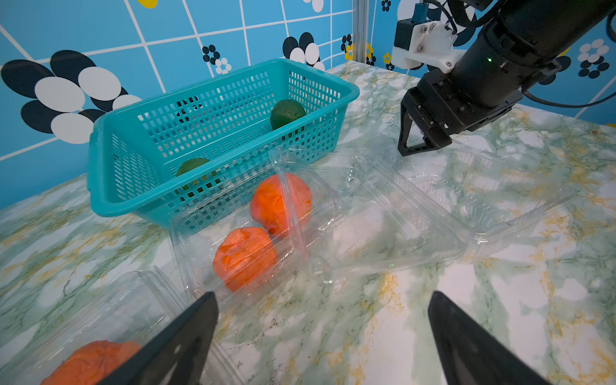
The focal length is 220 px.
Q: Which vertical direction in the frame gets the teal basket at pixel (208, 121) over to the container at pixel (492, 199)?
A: down
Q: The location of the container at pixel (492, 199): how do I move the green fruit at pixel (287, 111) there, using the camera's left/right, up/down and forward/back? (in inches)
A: right by 11.7in / down by 5.5in / back by 2.9in
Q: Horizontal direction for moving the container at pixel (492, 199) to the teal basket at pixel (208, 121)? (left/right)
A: left
